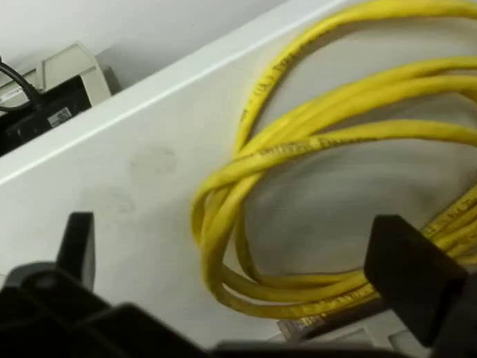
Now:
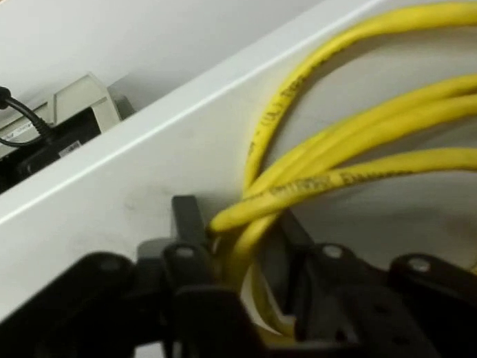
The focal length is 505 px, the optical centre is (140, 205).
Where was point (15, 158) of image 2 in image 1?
[4, 122]
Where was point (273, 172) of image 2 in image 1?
[263, 136]
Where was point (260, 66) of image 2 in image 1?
[255, 42]
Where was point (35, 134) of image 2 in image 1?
[24, 99]
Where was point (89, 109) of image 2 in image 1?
[77, 77]
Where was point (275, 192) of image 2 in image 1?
[264, 153]
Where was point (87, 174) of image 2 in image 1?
[98, 133]
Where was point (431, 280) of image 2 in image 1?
on the gripper
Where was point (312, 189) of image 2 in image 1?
[294, 151]
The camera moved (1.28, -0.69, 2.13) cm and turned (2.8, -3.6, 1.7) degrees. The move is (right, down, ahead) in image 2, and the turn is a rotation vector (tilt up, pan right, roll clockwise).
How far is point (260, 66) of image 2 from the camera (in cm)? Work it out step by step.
Same point in image 1: (255, 42)
Lens distortion: small
Without the rotation = (255, 42) rotated by (-2.8, 3.6, -1.7) degrees = (282, 63)
Disparity in x = 282 - 260 = 22 px
Pixels from centre = 282 - 140 = 142 px
Depth = (focal length × move right - pixels from centre × move ahead) / disparity = (505 × 1.28 - 142 × 2.13) / 22 = (646.4 - 302.46) / 22 = 343.94 / 22 = 15.6 cm
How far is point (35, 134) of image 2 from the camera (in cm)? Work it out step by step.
Same point in image 1: (24, 99)
Lens distortion: small
Without the rotation = (24, 99) rotated by (-2.8, 3.6, -1.7) degrees = (55, 129)
Disparity in x = 55 - 35 = 20 px
Pixels from centre = 55 - 140 = -85 px
Depth = (focal length × move right - pixels from centre × move ahead) / disparity = (505 × 1.28 - (-85) × 2.13) / 20 = (646.4 - (-181.05)) / 20 = 827.45 / 20 = 41.4 cm
